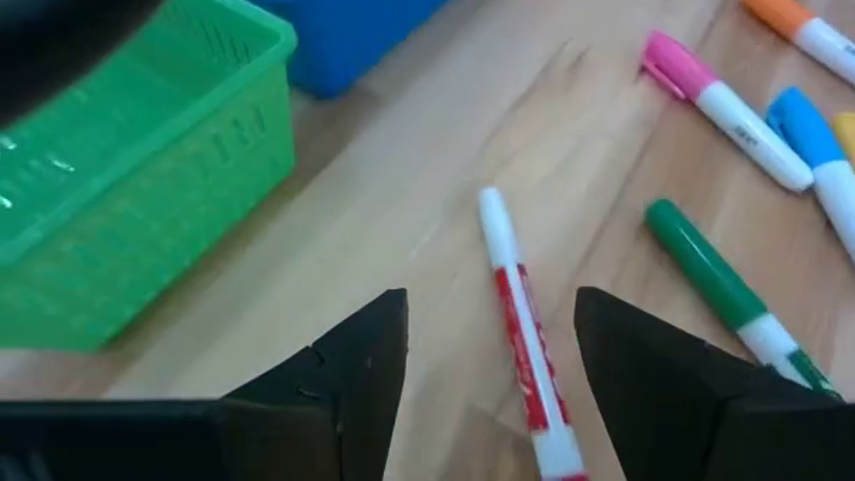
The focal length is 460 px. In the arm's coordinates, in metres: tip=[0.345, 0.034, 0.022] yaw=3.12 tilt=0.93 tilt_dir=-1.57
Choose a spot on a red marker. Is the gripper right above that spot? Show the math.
Red marker: at (521, 319)
Where the gripper would land: (492, 354)
Error right in the picture ≈ 0.009 m
Error up in the picture ≈ 0.007 m
Picture right, in the arm's axes = (cos(yaw), sin(yaw)) = (cos(3.12), sin(3.12)) = (-1.000, 0.022)
Picture up, in the arm's axes = (-sin(yaw), cos(yaw)) = (-0.022, -1.000)
Move = error right · picture right + error up · picture up = 0.009 · (-1.000, 0.022) + 0.007 · (-0.022, -1.000) = (-0.009, -0.007) m
New position = tip + move = (0.345, 0.034) + (-0.009, -0.007) = (0.336, 0.027) m
Length of the move = √((-0.009)² + (-0.007)²) = 0.011 m
Lined up (within 0.02 m)? 0.011 < 0.02, so yes
